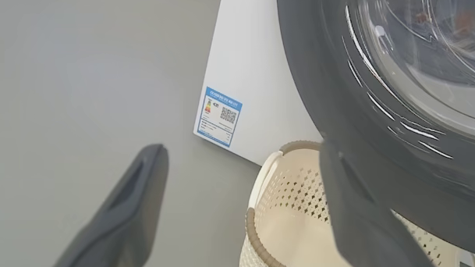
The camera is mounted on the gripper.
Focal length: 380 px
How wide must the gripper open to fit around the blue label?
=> ~0.062 meters
